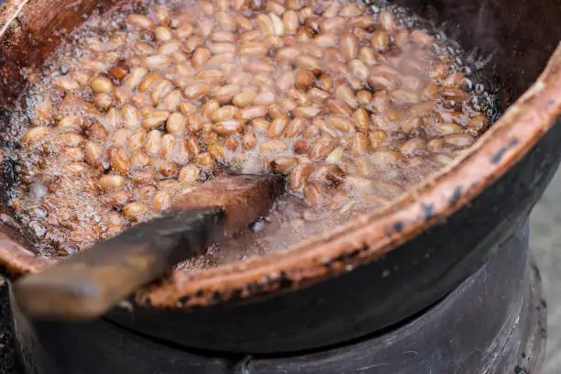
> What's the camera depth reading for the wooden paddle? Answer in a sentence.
I'd estimate 69.5 cm.
